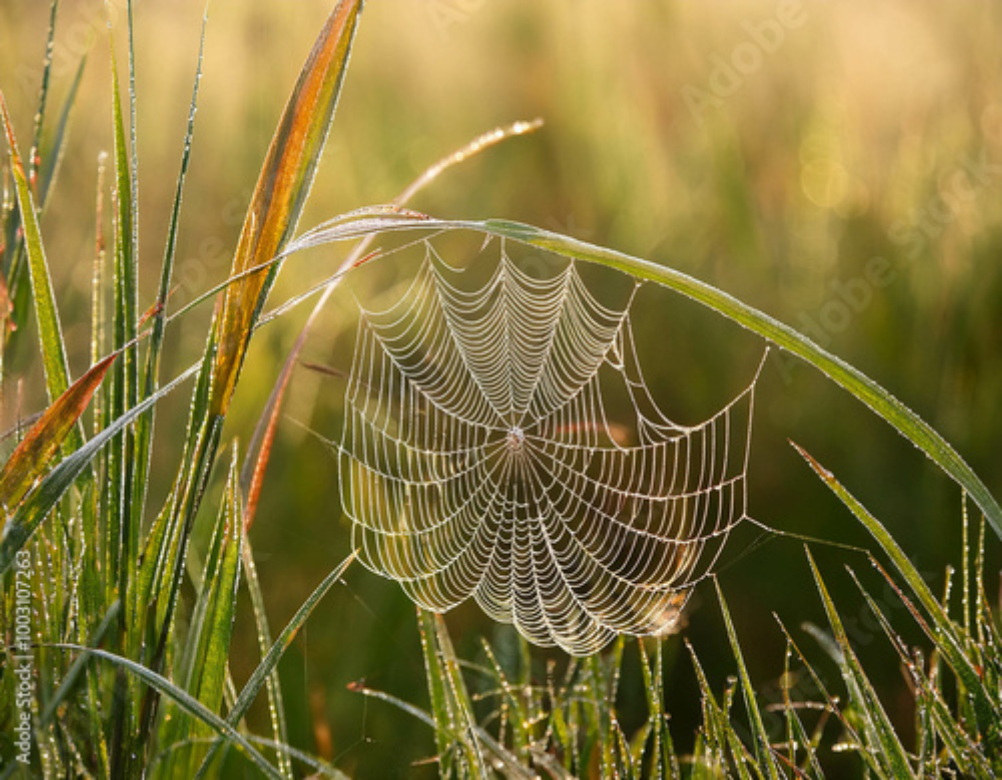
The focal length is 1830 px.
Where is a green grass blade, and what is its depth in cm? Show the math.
Pixel: (217, 612)
Edges: (193, 772), (233, 456)
Size in pixels = √((233 − 193)² + (772 − 456)²) = 319 px
Actual size ≈ 12.7 cm
Depth = focal length × actual size / size in pixels = 1830 × 12.7 / 319 = 72.9 cm
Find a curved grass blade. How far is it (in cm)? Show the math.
Pixel: (353, 259)
Edges: (241, 484), (514, 123)
Size in pixels = √((514 − 241)² + (484 − 123)²) = 453 px
Actual size ≈ 20.7 cm
Depth = focal length × actual size / size in pixels = 1830 × 20.7 / 453 = 83.6 cm
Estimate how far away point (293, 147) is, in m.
0.690
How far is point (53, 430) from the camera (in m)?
0.683
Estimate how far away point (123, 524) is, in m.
0.691
